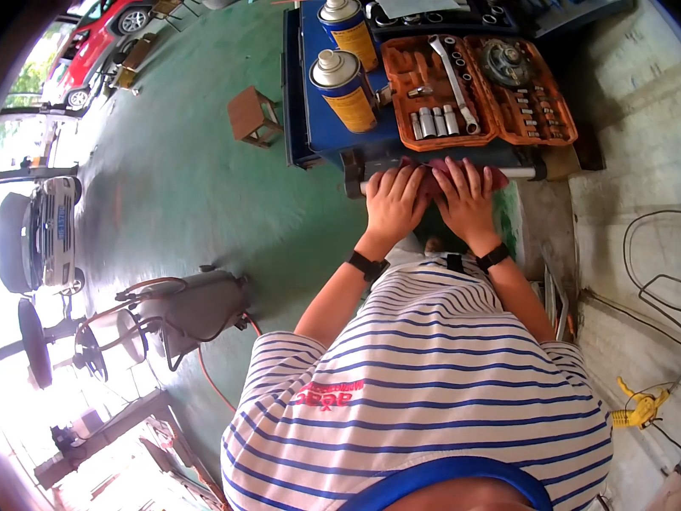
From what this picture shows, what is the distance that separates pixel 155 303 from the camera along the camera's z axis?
87.6cm

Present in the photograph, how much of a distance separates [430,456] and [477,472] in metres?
0.035

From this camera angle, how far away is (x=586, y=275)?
0.494 meters

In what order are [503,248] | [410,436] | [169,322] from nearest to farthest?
[410,436] → [503,248] → [169,322]

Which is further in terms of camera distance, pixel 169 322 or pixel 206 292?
pixel 206 292

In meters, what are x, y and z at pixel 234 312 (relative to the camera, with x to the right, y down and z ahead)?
(-0.622, 0.316, 1.408)

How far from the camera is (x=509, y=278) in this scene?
350 mm

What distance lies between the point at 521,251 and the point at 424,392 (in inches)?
25.28

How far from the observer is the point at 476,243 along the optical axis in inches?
15.97

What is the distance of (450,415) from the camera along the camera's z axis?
14.8cm

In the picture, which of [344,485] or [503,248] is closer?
[344,485]

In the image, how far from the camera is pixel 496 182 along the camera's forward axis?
0.363 meters

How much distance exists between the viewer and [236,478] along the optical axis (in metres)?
0.133

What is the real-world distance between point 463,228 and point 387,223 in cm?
13.4

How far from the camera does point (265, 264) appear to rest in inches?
62.70

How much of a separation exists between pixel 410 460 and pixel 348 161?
1.404ft

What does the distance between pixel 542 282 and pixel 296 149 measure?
718 mm

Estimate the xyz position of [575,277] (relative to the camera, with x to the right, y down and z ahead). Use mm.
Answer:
(686, 49, 534)

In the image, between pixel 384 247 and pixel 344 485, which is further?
pixel 384 247

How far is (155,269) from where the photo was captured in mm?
1927

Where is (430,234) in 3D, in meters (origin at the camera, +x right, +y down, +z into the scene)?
(0.429, -0.105, 1.209)

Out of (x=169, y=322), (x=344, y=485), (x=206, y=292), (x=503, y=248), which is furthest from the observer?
(x=206, y=292)

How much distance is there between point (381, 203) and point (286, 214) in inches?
44.26
